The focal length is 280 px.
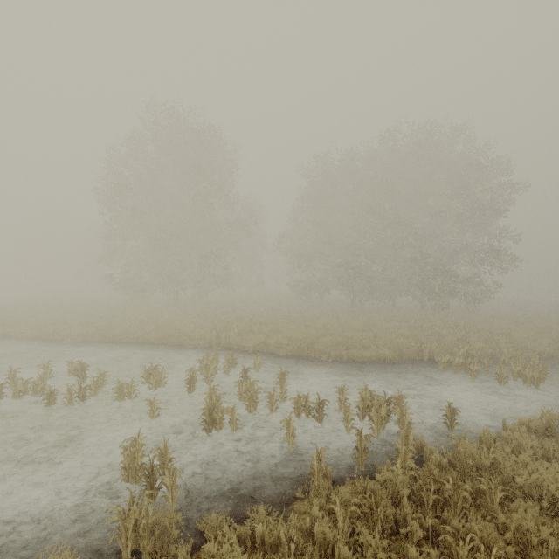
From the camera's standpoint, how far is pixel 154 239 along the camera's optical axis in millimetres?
23188

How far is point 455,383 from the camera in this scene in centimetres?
1021

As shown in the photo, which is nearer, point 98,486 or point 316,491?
point 316,491

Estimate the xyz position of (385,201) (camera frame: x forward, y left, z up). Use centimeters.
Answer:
(2503, -950, 700)

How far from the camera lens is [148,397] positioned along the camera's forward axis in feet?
29.1

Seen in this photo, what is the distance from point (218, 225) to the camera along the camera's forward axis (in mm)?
27562

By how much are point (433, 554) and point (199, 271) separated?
89.7 feet

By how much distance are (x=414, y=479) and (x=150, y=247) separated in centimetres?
2498

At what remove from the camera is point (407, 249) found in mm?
23516

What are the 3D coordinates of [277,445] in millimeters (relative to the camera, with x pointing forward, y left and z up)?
(6422, 50, -3803)

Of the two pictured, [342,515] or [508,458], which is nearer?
[342,515]

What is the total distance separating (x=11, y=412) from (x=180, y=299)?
24422 millimetres

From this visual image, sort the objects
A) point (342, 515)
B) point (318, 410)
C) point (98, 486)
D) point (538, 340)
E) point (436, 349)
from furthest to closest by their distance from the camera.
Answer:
1. point (538, 340)
2. point (436, 349)
3. point (318, 410)
4. point (98, 486)
5. point (342, 515)

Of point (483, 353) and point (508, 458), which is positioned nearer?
point (508, 458)

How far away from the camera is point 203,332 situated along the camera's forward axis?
16.2 metres

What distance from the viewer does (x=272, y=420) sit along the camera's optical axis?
24.8 ft

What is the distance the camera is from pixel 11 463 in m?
5.79

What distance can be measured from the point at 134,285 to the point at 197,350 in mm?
16150

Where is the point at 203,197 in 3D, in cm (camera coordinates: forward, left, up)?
(2361, 646, 690)

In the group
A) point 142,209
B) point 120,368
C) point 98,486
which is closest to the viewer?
point 98,486

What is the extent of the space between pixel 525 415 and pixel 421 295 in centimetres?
1735

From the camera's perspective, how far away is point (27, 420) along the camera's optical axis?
7520mm
